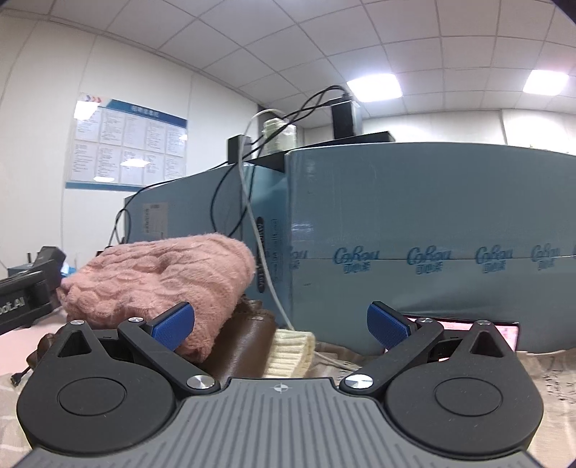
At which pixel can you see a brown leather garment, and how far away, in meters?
(241,337), 0.225 meters

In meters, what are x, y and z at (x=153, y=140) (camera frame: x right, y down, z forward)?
(-1.102, -0.865, 2.050)

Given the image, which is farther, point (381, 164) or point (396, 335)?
point (381, 164)

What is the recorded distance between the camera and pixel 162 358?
0.068m

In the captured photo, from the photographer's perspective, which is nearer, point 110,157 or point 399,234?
point 399,234

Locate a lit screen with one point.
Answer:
(504, 333)

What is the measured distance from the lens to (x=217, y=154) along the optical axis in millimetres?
2760

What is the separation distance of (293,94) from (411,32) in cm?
173.8

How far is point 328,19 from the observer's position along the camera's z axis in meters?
1.605

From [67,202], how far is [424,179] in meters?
2.027

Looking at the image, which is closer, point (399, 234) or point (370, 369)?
point (370, 369)

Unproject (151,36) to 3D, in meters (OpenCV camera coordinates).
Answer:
(-1.103, -1.745, 1.603)

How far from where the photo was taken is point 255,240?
1.148 feet

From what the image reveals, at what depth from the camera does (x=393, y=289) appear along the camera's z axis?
0.279 metres

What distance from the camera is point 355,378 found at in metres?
0.060

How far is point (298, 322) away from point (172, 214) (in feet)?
1.004

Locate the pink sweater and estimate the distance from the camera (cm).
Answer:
[162,277], 21.1 cm

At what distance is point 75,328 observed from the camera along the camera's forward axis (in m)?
0.071

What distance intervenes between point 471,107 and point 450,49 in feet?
4.846

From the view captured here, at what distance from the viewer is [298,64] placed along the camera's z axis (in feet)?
7.654
